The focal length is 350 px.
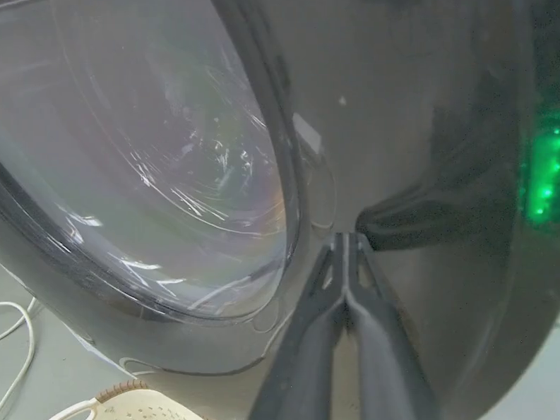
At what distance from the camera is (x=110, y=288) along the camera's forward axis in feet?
1.05

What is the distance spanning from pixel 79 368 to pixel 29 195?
1.483 ft

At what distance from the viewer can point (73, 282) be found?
32.7cm

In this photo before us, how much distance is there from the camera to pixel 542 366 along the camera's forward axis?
128mm

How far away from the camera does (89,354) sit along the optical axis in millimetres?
673

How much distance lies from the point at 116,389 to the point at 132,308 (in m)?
0.20

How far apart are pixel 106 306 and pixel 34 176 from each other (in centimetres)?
12.5

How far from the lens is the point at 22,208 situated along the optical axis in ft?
1.09

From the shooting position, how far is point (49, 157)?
0.31 m

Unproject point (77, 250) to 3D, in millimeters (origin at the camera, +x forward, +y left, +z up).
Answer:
(335, 177, -36)

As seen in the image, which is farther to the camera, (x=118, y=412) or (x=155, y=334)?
(x=118, y=412)

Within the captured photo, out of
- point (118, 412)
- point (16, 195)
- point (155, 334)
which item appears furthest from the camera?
point (118, 412)

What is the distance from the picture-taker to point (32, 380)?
2.114 feet

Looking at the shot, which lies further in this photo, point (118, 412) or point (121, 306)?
point (118, 412)

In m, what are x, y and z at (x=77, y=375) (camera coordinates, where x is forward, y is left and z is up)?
(0.639, 0.348, -0.288)

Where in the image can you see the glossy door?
[384, 78]

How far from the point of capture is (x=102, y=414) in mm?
439

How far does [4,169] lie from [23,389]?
0.50 metres
